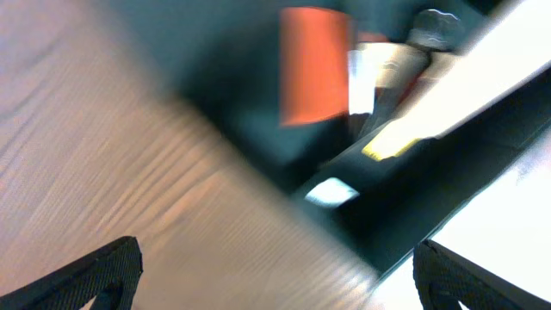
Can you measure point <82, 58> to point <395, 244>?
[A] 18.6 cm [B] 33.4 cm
[B] 33.4 cm
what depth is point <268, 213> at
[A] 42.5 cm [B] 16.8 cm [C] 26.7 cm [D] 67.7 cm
[C] 26.7 cm
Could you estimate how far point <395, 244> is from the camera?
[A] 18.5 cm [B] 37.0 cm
[A] 18.5 cm
